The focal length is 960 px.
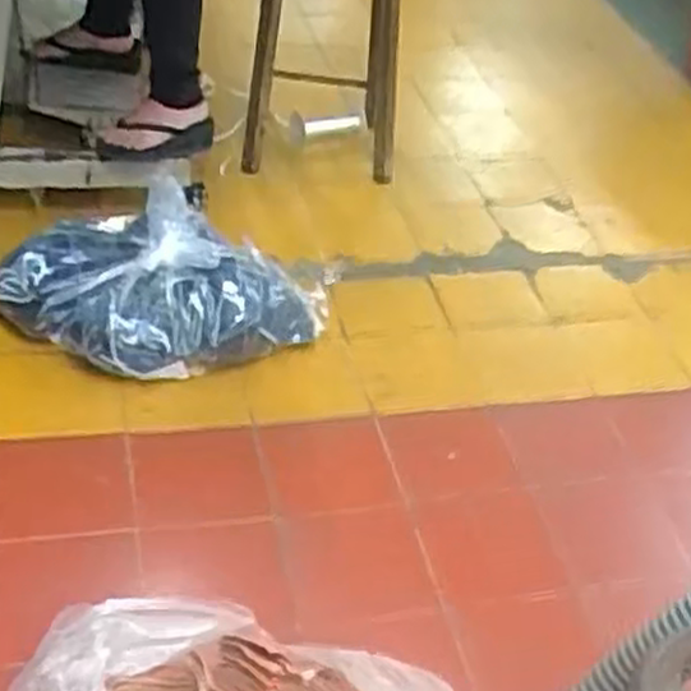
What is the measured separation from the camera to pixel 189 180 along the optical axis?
175.8 cm

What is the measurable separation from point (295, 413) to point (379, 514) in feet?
0.79

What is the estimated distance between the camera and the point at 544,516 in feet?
4.47

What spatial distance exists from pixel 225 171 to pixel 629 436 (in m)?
0.89

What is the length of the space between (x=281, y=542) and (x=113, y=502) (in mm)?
242

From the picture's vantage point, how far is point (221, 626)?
3.349 feet

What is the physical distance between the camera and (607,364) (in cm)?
157.0

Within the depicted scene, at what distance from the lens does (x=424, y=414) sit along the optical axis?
151.0 cm

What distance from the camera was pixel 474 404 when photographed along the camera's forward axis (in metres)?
1.54

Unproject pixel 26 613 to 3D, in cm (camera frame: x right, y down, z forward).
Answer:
(-40.7, 34.3, 119.6)

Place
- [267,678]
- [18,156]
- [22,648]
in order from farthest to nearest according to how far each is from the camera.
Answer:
[18,156] → [22,648] → [267,678]

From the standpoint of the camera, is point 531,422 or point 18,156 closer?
point 531,422

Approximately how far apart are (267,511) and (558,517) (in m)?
0.42

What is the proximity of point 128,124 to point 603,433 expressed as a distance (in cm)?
94.2

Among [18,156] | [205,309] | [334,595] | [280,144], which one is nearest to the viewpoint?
[334,595]

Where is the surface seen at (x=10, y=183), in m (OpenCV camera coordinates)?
(-0.563, -0.266, 1.682)

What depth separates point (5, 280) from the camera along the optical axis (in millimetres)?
1499

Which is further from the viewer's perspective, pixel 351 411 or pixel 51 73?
pixel 51 73

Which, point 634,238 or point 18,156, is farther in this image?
point 634,238

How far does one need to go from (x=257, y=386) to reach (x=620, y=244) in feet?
2.64

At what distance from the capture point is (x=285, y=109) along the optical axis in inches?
80.58

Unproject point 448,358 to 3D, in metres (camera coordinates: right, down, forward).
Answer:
(0.171, 0.025, 1.593)

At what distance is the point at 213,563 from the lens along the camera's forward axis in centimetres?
129.7
